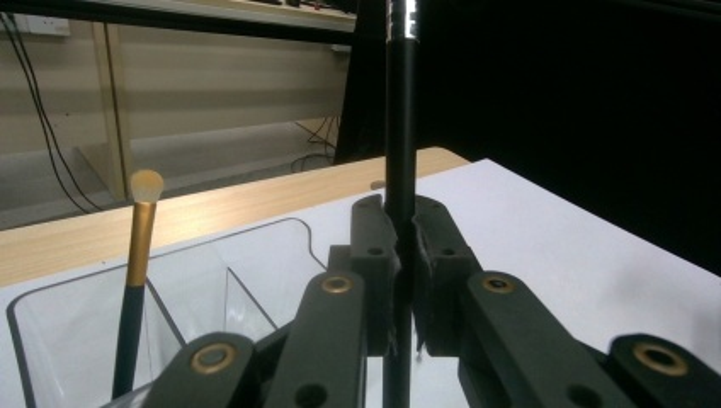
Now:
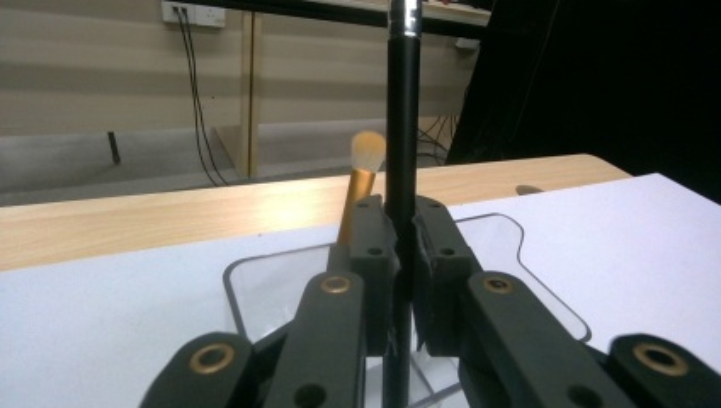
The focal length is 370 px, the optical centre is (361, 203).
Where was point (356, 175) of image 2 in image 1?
[138, 207]
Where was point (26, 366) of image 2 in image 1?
out of view
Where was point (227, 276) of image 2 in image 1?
[9, 310]
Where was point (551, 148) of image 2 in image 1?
[424, 140]
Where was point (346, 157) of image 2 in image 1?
[236, 165]
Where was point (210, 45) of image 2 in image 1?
[53, 55]
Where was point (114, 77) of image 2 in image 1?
out of view
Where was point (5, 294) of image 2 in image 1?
out of view
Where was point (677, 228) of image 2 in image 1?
[494, 203]
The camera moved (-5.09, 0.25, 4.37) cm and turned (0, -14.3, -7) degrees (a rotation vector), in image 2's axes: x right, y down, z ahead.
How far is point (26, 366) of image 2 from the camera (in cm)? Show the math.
Match in image 1: out of view, so can't triangulate
Estimated depth ≈ 17.4 cm
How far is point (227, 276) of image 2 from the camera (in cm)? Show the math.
Match in image 1: (9, 310)
Lens distortion: small
Without the rotation = (9, 310) rotated by (0, 14.3, 7) degrees = (146, 260)
Parallax in x = 146 - 227 = -81 px
Pixels from centre = 146 - 361 = -215 px
Depth = (focal length * move right - pixels from centre * move ahead) / parallax = (370 * (-5.09) - (-215) * 4.37) / (-81) = (-1883.3 - (-939.55)) / (-81) = -943.75 / (-81) = 11.7 cm
